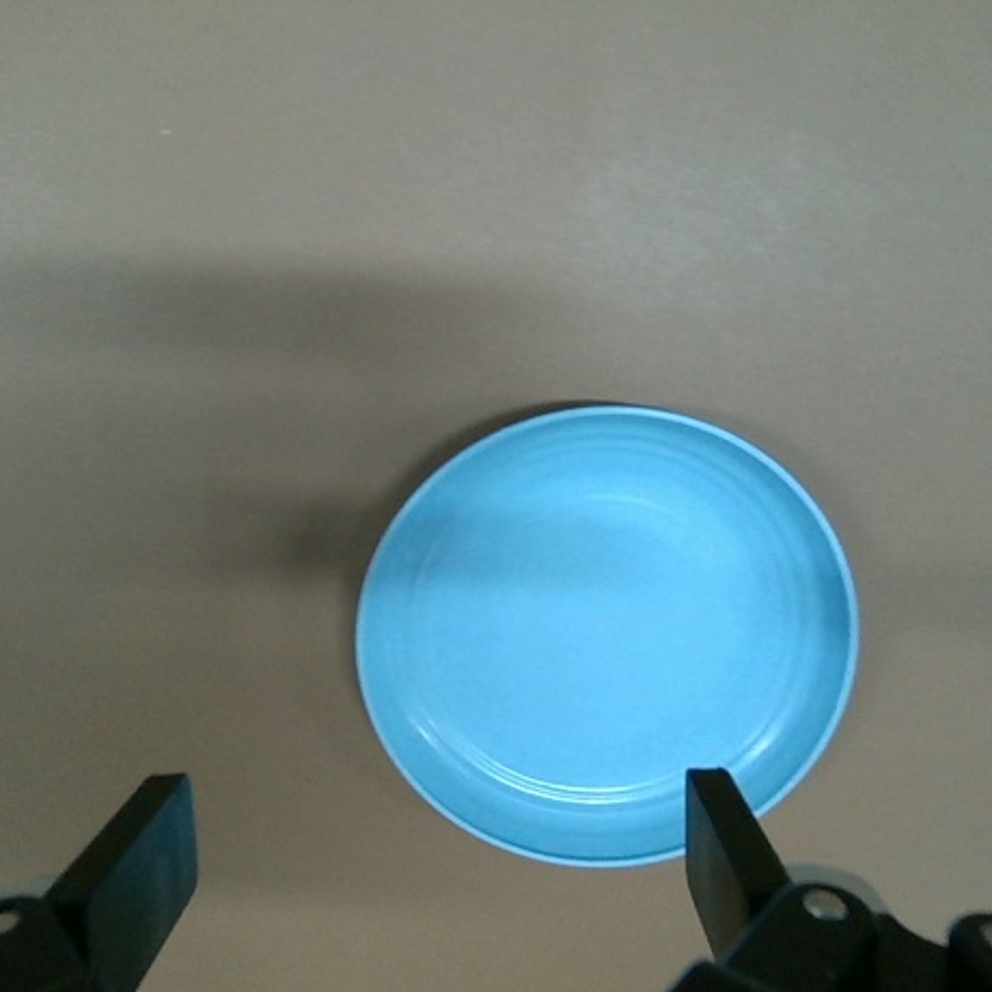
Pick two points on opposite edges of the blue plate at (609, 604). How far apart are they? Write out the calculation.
Real span ≈ 19.5 cm
Edges: (383, 745), (827, 523)
Apparent span = √((827 - 383)² + (745 - 523)²) = 496 px
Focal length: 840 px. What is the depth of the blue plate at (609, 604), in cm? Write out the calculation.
Distance = focal length × real span / apparent span = 840 × 19.5 / 496 = 33.0 cm
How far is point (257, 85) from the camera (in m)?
0.303
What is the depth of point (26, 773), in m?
0.376
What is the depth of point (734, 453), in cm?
31.4
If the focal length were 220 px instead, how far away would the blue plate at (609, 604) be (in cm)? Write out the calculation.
Distance = focal length × real span / apparent span = 220 × 19.5 / 496 = 8.6 cm
